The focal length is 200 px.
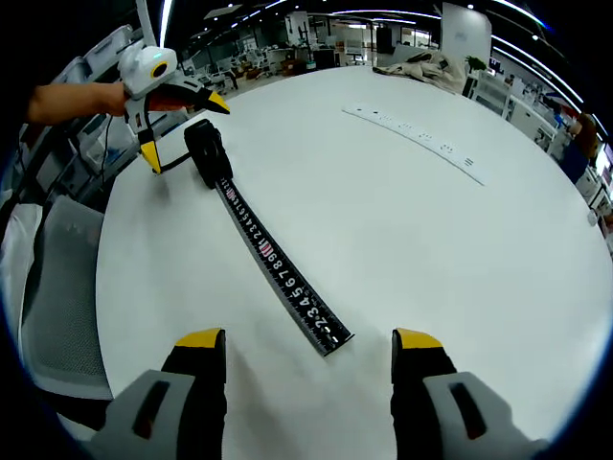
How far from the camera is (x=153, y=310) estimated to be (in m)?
0.163

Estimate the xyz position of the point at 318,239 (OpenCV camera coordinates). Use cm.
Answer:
(0.8, 0.3, 18.9)

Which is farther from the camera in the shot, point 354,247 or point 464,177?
point 464,177

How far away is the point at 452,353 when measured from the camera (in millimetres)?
114

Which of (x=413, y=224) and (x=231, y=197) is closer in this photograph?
(x=413, y=224)

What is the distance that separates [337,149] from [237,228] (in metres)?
0.175

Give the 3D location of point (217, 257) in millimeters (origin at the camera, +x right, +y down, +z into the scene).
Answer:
(-94, 21, 191)

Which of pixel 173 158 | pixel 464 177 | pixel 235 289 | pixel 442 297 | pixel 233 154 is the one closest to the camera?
pixel 442 297

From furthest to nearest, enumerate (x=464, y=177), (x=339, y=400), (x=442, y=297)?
(x=464, y=177)
(x=442, y=297)
(x=339, y=400)

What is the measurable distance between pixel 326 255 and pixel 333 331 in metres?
0.070

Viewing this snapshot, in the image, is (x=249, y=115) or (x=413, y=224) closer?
(x=413, y=224)

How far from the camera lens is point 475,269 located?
0.148 metres

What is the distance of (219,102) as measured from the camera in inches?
9.65

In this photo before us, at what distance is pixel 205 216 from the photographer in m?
0.226

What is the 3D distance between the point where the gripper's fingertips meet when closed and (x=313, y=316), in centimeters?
1.3

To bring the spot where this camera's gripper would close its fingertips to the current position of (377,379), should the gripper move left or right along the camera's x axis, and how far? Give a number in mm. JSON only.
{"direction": "right", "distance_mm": 46}

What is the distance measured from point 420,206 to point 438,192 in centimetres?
4.1

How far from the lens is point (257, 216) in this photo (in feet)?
0.702

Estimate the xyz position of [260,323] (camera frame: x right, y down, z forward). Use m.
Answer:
(-0.041, 0.071, 0.151)

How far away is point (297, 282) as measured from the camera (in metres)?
0.155

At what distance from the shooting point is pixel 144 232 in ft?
0.759

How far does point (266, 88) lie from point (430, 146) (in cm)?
56.8

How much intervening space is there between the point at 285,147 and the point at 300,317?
0.245 meters

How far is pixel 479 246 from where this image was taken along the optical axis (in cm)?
16.0

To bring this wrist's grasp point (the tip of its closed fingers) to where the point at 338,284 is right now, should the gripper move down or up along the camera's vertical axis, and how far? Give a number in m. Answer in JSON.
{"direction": "up", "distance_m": 0.022}

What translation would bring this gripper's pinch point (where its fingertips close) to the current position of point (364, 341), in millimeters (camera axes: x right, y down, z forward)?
(37, 18, 9)

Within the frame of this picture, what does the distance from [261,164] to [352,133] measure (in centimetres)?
15.1
